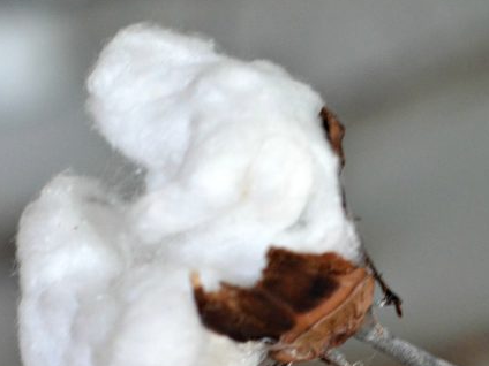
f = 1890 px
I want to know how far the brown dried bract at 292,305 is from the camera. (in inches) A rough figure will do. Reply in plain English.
In this image, the depth of the brown dried bract at 292,305 is roughly 12 inches.
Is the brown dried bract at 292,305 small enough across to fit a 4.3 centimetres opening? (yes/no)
yes
